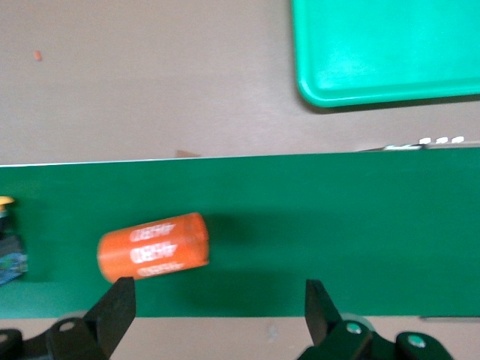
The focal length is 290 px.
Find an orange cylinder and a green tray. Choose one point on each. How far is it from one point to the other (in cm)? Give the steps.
Orange cylinder: pixel (169, 245), depth ~ 21.9 cm
Green tray: pixel (369, 52), depth ~ 31.3 cm
Offset across the image ~ 27.1 cm
Depth offset = 31.3 - 21.9 = 9.4 cm
Total distance = sqrt(offset across the image**2 + depth offset**2) = sqrt(27.1**2 + 9.4**2) = 28.7 cm
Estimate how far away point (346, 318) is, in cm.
25.9
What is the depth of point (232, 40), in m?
0.321
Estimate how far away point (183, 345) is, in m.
0.347
